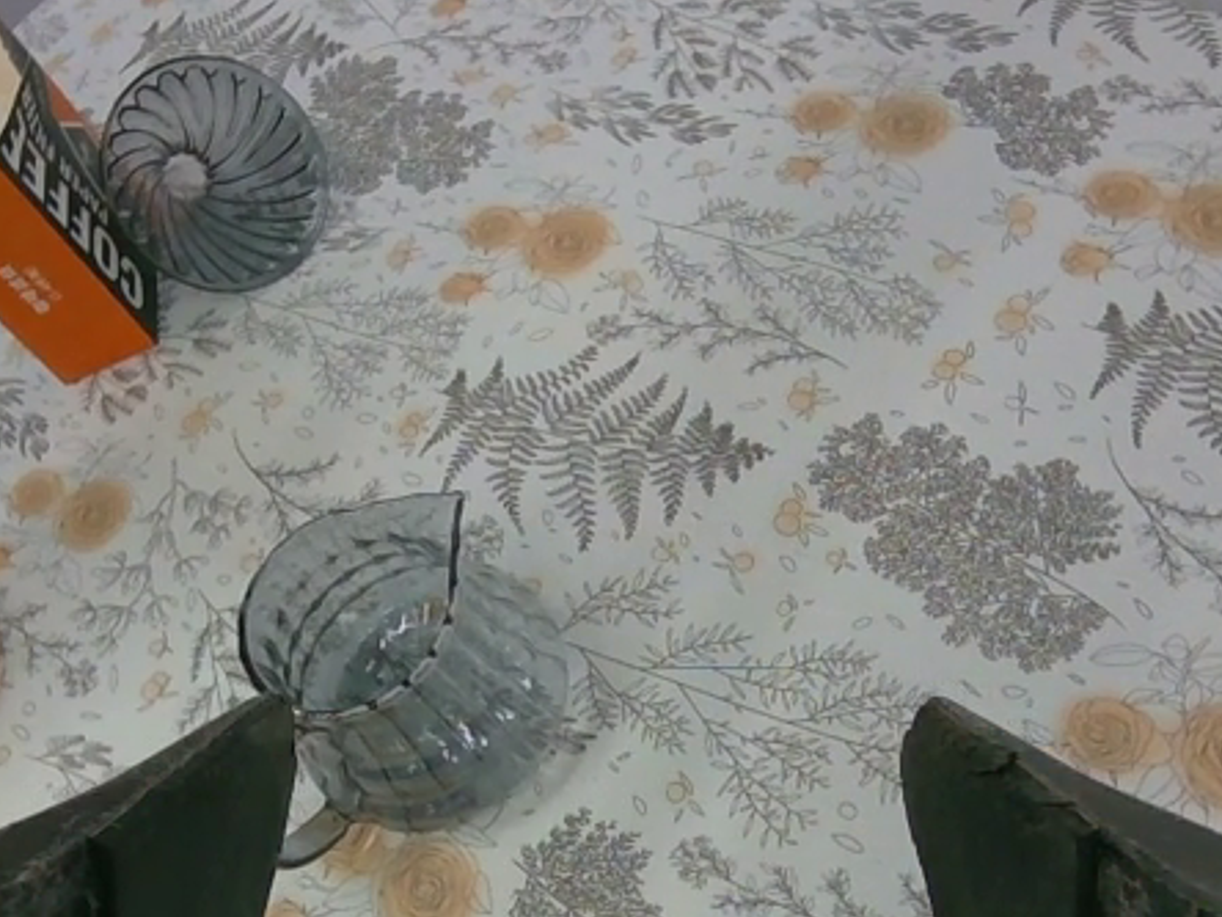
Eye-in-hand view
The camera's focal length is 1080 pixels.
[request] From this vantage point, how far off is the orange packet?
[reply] 0.498 metres, roughly.
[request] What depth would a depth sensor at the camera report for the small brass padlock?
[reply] I can't spot any small brass padlock.
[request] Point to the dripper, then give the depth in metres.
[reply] (218, 174), 0.586 metres
